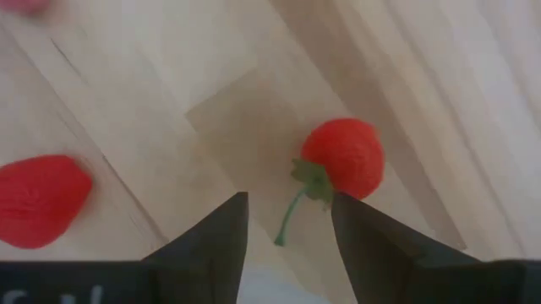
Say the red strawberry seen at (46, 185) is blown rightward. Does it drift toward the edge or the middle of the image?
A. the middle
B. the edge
A.
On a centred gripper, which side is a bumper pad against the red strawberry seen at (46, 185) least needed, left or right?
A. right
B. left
A.
